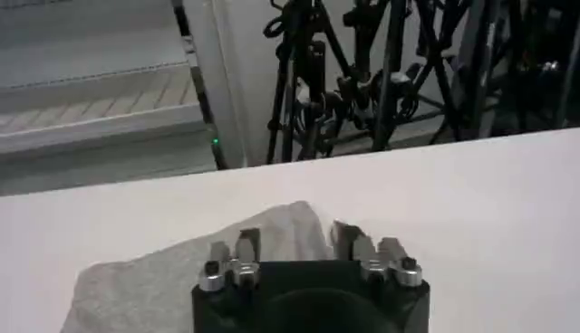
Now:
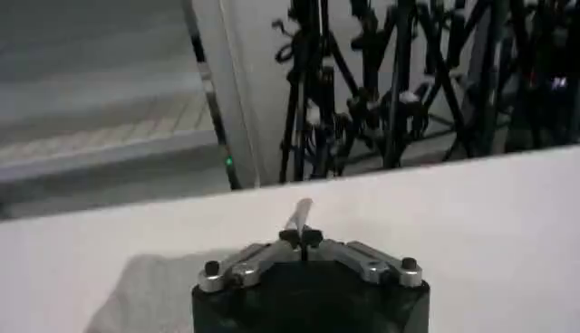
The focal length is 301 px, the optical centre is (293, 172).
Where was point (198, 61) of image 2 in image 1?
[183, 33]
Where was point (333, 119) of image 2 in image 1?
[323, 98]
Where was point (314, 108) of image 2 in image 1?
[304, 86]
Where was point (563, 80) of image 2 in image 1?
[554, 64]
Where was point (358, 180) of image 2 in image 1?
[348, 161]
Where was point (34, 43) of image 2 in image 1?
out of view
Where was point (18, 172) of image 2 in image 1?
out of view
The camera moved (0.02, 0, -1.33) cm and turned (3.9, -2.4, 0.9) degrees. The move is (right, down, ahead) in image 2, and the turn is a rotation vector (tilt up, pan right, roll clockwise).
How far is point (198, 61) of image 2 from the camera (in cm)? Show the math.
In image 1: (183, 33)
Lens distortion: small
Corrected for the turn = (183, 33) rotated by (-3.9, 2.4, -0.9) degrees = (198, 60)
Shift in y = 60 − 61 = -1 px, too small to triangulate
Depth ≈ 51.7 cm
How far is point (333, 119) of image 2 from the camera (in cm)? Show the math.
In image 1: (323, 98)
Lens distortion: small
Corrected for the turn = (323, 98) rotated by (-3.9, 2.4, -0.9) degrees = (334, 119)
Shift in x = 334 − 333 = 1 px, too small to triangulate
Depth ≈ 73.8 cm
